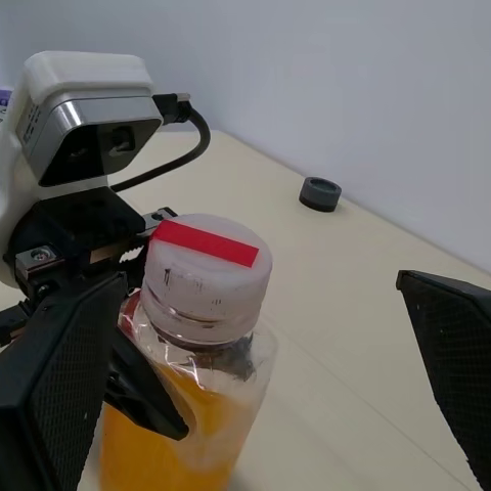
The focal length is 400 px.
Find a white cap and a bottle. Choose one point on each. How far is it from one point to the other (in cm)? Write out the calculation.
White cap: pixel (214, 296), depth ≈ 10.5 cm
Bottle: pixel (191, 317), depth ≈ 10.9 cm
Gap across the image ≈ 0.9 cm
Depth gap = 10.9 - 10.5 = 0.4 cm
Total distance = √(gap across the image² + depth gap²) = √(0.9² + 0.4²) = 1.0 cm
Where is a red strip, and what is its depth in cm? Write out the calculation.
Pixel: (178, 234)
Edges: (156, 228), (255, 257)
Apparent size = √((255 - 156)² + (257 - 228)²) = 103 px
Physical size ≈ 3.0 cm
Depth = focal length · physical size / apparent size = 400 · 3.0 / 103 = 11.7 cm
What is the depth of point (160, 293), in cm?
11.1
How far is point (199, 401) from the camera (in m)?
0.124
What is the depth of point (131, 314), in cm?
13.4
